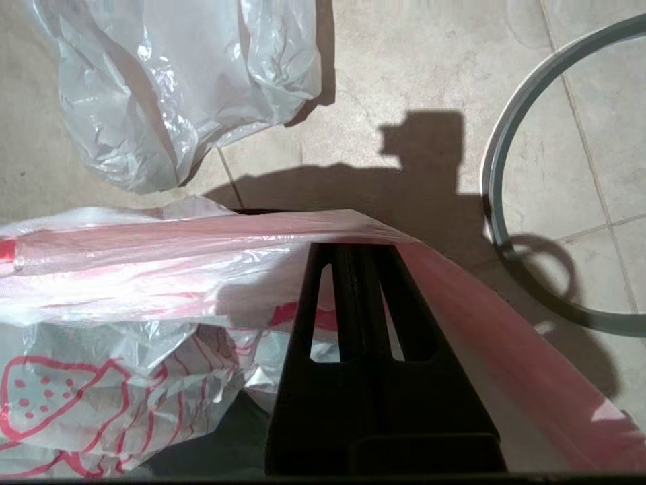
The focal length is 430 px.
**Question:** hey which is further back, the surface at (52, 23) or the surface at (588, 366)
**Answer:** the surface at (588, 366)

**Question:** hey which is further back, the surface at (42, 174) or the surface at (350, 78)
**Answer:** the surface at (42, 174)

**Question:** hey which is further back, the surface at (39, 98) or the surface at (530, 40)
**Answer:** the surface at (39, 98)

**Question:** Is the surface at (464, 175) in excess of 60 centimetres from the lens? Yes or no?
**Answer:** no

**Question:** Can you estimate how far the surface at (39, 98) is from the surface at (52, 23)? Don't use digits.
**Answer:** seventeen centimetres

